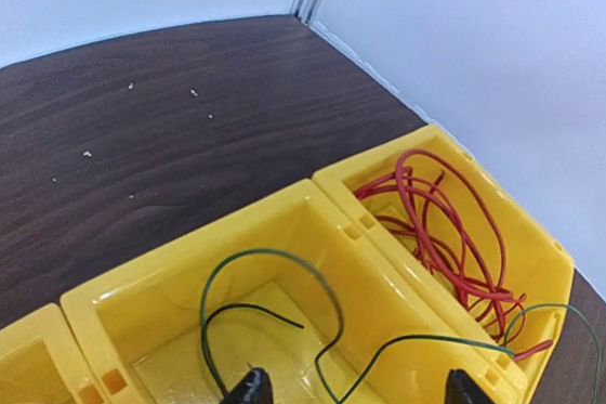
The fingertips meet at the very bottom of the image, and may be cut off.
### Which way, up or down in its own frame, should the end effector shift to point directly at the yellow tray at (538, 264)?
Down

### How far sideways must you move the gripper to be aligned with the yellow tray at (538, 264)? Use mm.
Right: 121 mm

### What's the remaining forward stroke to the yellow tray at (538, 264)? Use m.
About 0.122 m

